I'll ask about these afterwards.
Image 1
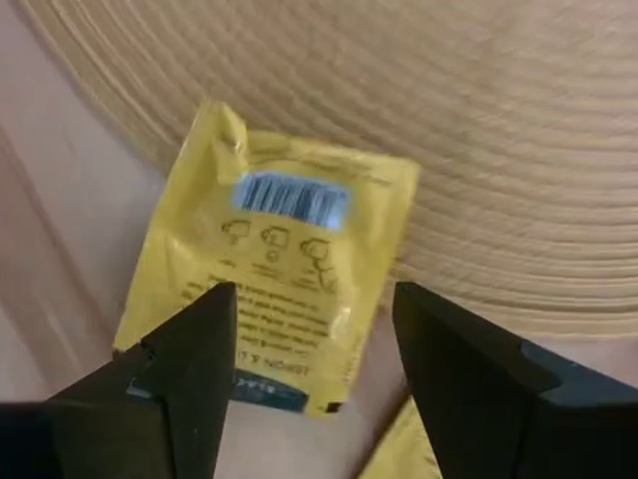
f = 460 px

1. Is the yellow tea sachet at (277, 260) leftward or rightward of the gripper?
left
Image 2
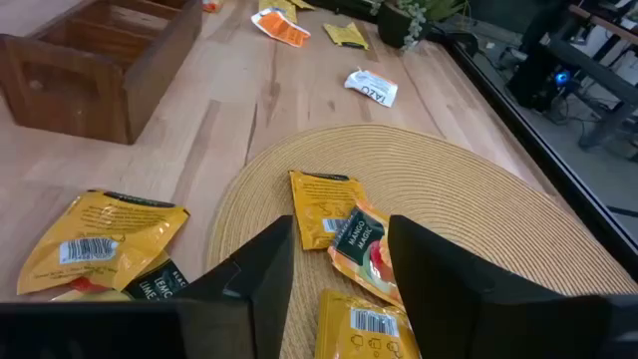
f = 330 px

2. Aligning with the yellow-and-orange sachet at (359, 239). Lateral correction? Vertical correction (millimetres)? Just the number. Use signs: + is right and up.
18, -62
